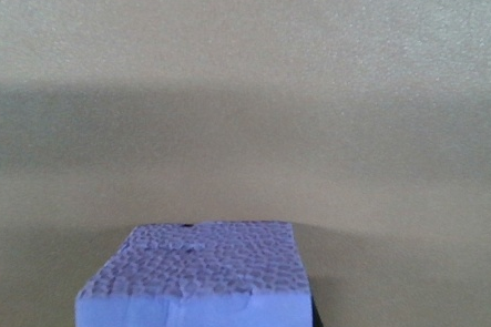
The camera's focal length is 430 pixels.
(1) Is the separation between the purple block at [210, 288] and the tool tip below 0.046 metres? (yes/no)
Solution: No
